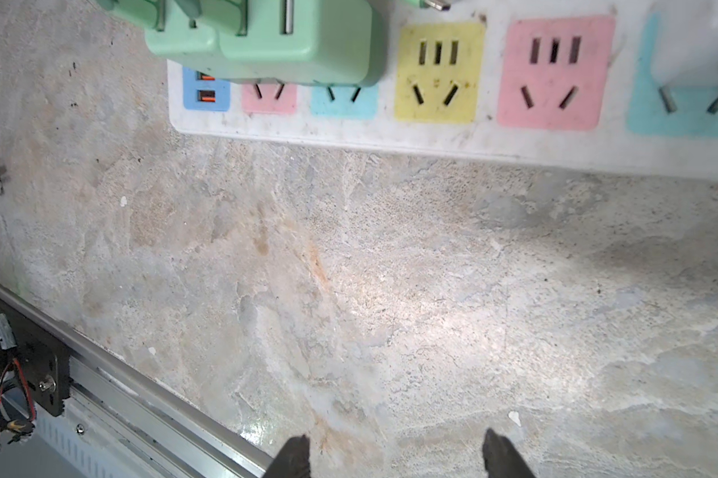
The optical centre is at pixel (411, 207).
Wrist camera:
Tell me the x, y, z offset in cm from the gripper's fingertips to the chargers, along camera axes x right, y down, z forward. (-3.4, -11.2, 2.4)
Give the long power strip's location relative to the fingertip point as (x, y, z) in cm; axes follow the camera with x right, y down, z forward. (5.6, -8.0, 4.1)
